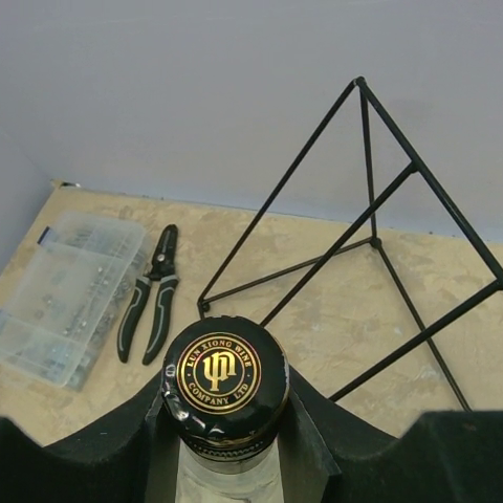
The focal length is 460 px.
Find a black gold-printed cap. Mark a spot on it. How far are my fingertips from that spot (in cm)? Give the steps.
Where the fingertips would meet: at (228, 369), depth ≈ 14.6 cm
Black gold-printed cap: at (225, 367), depth ≈ 9.7 cm
Ahead = object depth - fingertip depth = 9.7 - 14.6 = -4.9 cm
Right of the fingertips ≈ 0.0 cm
Down from the fingertips ≈ -1.2 cm
Distance = √(ahead² + right² + down²) = √((-4.9)² + 0.0² + (-1.2)²) = 5.0 cm
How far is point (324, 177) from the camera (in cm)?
46.4
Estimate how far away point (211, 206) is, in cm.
57.3
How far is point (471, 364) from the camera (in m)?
0.387
